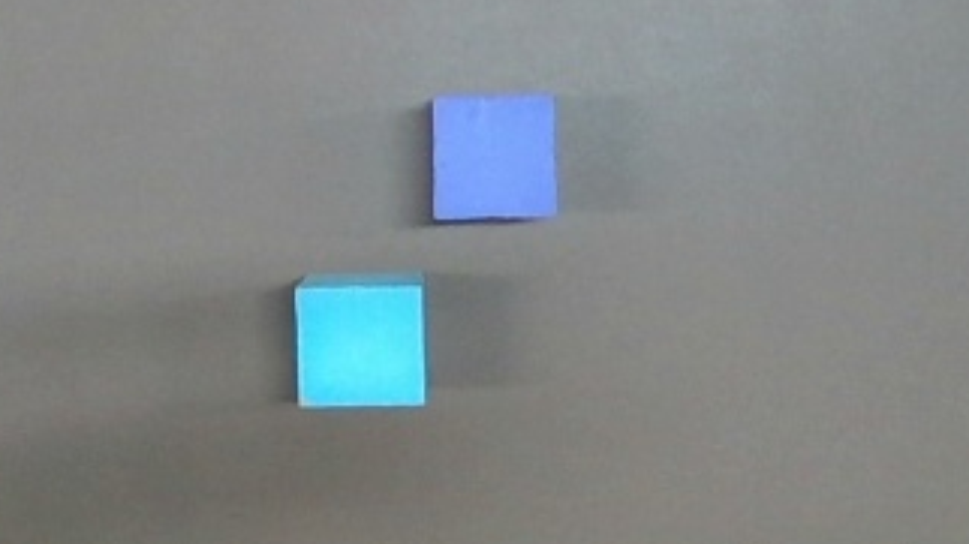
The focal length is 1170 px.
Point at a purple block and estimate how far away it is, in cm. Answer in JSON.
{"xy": [492, 142], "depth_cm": 56.1}
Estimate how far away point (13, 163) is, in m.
0.620
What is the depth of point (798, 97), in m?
0.617
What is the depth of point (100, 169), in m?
0.620
